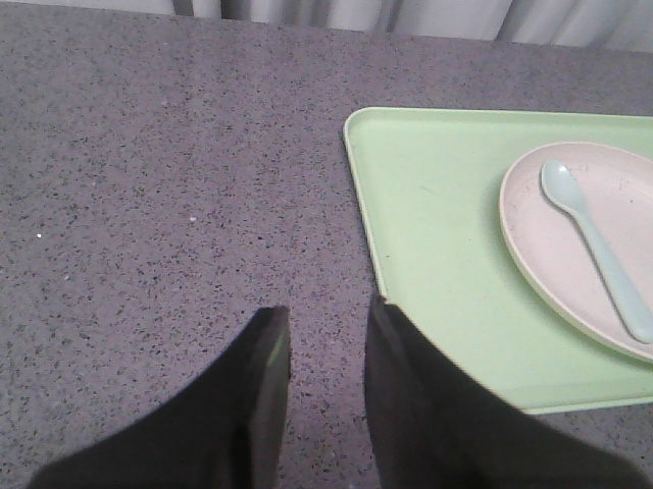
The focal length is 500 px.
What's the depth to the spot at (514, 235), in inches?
14.7
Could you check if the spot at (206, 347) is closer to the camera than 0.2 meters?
no
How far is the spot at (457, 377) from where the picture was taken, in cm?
8.3
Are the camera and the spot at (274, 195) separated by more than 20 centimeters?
yes
